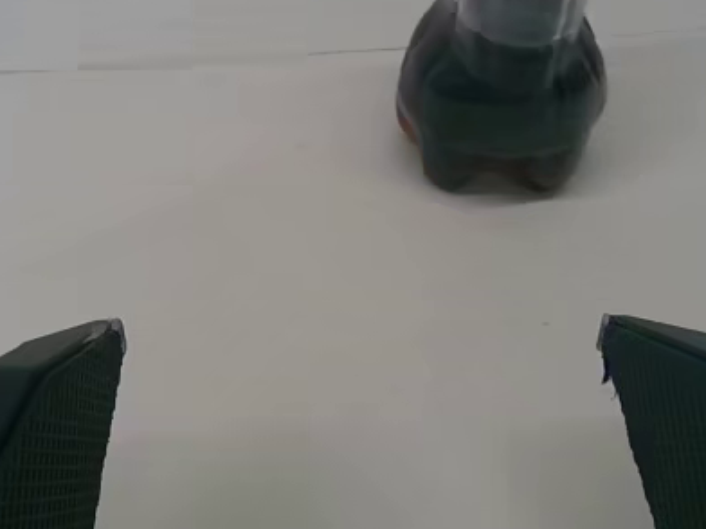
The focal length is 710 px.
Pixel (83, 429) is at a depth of 82 millimetres.
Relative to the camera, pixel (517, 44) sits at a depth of 174 millimetres.
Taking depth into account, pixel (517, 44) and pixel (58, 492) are 146 millimetres apart.
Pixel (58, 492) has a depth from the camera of 73 millimetres.
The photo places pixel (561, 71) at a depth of 180 millimetres.
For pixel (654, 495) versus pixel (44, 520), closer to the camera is pixel (44, 520).
